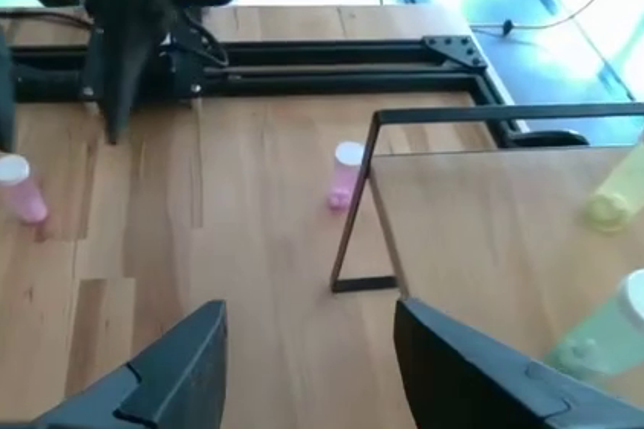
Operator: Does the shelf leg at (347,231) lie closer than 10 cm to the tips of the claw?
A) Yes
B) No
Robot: B) No
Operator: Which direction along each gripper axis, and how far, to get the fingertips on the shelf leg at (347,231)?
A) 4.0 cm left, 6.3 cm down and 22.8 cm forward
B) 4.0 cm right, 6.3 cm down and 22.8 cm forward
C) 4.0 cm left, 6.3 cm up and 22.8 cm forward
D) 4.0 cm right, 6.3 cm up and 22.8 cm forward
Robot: B) 4.0 cm right, 6.3 cm down and 22.8 cm forward
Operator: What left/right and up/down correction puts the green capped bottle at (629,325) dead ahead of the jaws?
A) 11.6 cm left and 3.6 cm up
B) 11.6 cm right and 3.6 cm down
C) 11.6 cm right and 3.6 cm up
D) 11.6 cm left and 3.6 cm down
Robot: B) 11.6 cm right and 3.6 cm down
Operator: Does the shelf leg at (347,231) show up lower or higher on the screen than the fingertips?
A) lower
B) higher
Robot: B) higher
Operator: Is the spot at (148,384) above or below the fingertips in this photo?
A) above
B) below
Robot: B) below
